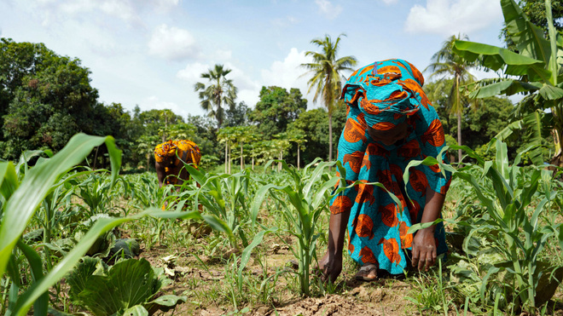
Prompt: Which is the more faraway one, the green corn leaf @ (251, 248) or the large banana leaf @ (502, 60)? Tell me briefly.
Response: Probably the large banana leaf.

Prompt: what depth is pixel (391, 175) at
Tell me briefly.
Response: Roughly 249 centimeters from the viewpoint.

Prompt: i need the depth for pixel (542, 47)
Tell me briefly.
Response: Pixel (542, 47) sits about 509 centimeters away.

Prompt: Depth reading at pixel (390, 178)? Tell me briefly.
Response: 246 centimeters or so.

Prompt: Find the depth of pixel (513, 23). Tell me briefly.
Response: That's 499 centimeters.

